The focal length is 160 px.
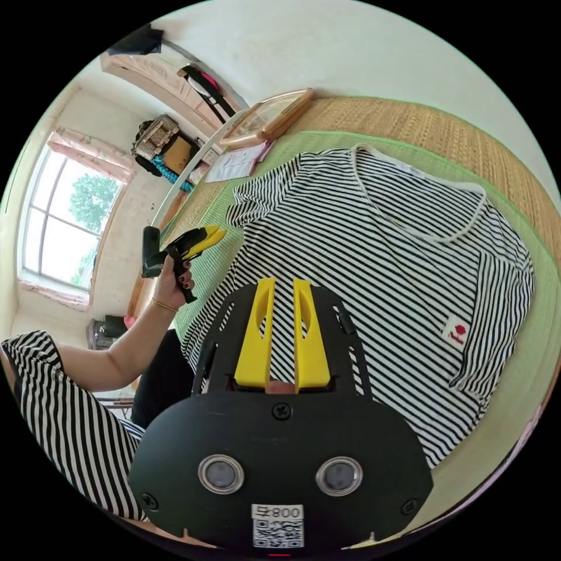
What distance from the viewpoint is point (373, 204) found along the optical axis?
0.257 metres

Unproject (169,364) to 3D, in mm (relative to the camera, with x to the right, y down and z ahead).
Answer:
(-341, 243, 392)

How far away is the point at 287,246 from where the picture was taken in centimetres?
34.0

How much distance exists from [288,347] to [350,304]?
0.135 metres

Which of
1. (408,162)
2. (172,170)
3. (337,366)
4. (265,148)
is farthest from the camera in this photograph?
(172,170)

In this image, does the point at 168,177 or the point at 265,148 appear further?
the point at 168,177

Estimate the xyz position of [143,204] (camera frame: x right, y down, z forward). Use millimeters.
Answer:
(-2474, -1421, 2077)

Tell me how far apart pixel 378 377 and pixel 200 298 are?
0.464m

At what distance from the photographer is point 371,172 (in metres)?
0.273

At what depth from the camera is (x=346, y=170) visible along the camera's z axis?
1.004 ft

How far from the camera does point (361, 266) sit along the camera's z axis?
0.844ft

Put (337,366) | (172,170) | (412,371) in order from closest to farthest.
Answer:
(337,366) < (412,371) < (172,170)

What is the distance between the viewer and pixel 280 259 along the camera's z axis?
33.9 cm

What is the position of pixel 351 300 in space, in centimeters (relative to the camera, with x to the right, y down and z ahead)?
(11.3, 2.7, 25.5)

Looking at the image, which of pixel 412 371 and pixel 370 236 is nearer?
pixel 412 371

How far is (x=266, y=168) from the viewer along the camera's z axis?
45.7cm

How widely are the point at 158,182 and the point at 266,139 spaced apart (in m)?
2.854

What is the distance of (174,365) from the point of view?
0.395 metres

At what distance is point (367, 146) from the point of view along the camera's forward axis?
0.897ft

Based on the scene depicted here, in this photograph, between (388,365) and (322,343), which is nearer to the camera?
(322,343)

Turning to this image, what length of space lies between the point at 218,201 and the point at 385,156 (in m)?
0.557

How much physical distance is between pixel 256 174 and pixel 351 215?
375 millimetres

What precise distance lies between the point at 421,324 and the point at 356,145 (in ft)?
1.285
